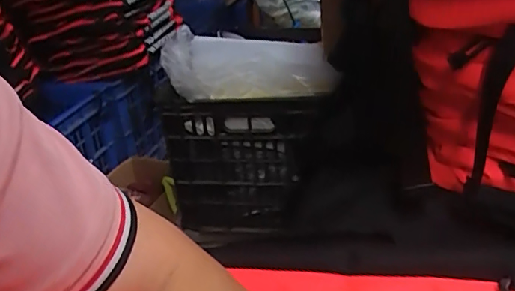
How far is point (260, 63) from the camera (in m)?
0.88
